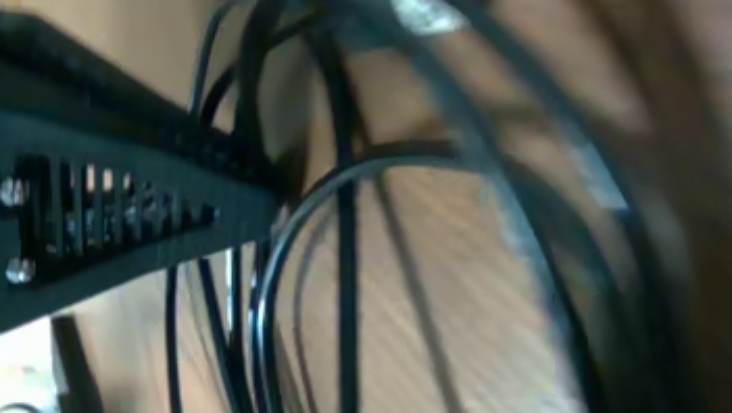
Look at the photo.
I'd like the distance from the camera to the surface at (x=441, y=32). 123 mm
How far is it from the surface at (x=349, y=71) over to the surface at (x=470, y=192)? 45 mm
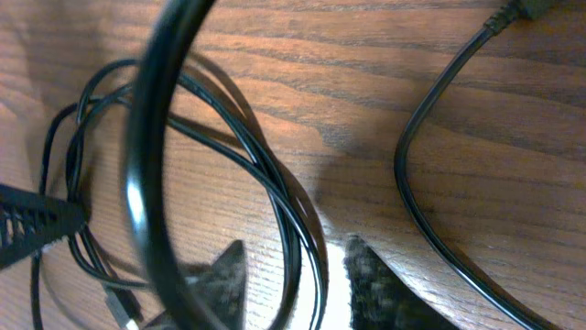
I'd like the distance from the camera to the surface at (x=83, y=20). 194 mm
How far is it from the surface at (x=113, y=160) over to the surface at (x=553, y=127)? 215 mm
